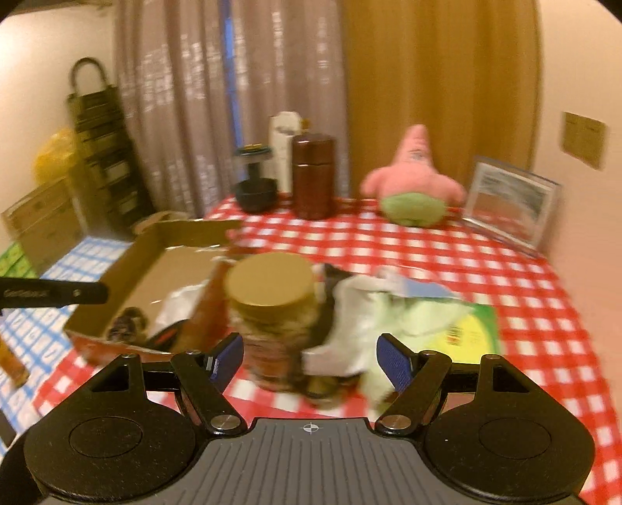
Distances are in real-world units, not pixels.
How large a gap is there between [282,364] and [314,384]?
0.043m

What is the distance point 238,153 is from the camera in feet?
2.170

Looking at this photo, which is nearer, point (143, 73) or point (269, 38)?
point (269, 38)

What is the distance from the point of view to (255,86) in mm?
1426

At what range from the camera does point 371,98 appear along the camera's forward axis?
0.624 meters

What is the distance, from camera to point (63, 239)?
1160 millimetres

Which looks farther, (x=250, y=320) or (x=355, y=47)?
(x=355, y=47)

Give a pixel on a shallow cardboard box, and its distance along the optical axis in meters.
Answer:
(148, 253), 0.542 meters

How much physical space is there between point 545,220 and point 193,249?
0.758 meters

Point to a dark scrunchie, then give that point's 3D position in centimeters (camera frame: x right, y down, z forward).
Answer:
[126, 323], at (-27.6, 8.1, 37.0)

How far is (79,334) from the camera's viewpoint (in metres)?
0.299

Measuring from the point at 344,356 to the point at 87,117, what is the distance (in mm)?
2310

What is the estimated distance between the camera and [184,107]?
5.188 ft

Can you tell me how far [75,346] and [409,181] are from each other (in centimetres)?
69.1

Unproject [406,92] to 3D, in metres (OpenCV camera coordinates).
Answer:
(0.236, -0.433, 0.588)

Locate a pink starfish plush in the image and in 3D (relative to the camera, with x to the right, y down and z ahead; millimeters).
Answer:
(414, 183), at (222, -184, 574)

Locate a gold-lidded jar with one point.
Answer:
(272, 288)

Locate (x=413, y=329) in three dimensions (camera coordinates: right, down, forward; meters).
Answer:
(0.107, 0.063, 0.285)

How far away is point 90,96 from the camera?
1397mm

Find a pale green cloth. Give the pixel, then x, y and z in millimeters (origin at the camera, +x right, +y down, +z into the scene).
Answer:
(393, 315), at (96, 53, 325)

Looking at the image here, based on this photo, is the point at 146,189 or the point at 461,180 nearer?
the point at 461,180

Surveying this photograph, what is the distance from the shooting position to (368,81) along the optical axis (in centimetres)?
60.0
